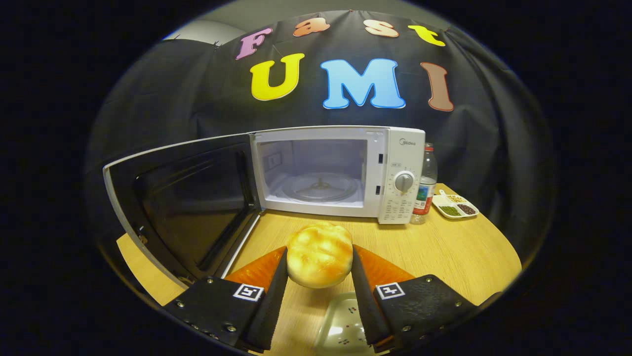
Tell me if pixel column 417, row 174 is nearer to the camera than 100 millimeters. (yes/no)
no
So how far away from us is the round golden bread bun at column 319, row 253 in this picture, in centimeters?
10.7 centimeters
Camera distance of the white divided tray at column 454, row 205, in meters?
0.364 meters
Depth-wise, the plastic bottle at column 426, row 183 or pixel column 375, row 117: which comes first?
the plastic bottle at column 426, row 183
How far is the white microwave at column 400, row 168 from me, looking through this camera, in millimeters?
278 millimeters
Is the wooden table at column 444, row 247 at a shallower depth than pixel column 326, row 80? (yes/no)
yes
